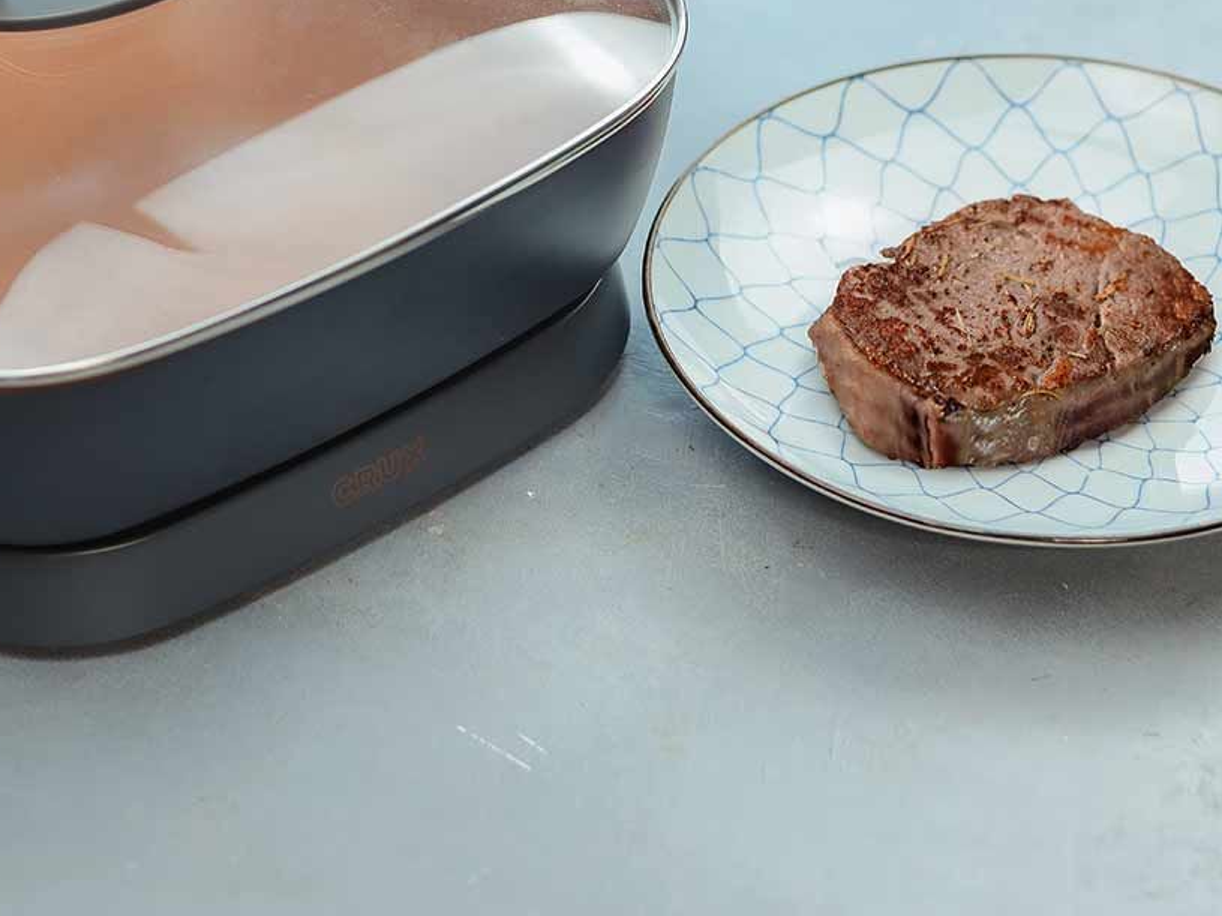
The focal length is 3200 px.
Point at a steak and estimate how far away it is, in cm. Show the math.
Location: (1008, 335)
Opposite edges: (823, 366), (1206, 299)
Size in the image = √((1206 - 823)² + (366 - 299)²) = 389 px
Actual size ≈ 11.9 cm
Distance from the camera = focal length × actual size / size in the image = 3200 × 11.9 / 389 = 97.9 cm
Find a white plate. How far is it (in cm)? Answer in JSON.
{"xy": [1114, 164], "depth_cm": 109.4}
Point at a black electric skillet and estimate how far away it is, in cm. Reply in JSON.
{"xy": [108, 168], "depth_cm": 90.1}
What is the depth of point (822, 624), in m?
0.950
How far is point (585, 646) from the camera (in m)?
0.946
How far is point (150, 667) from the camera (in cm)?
94.3
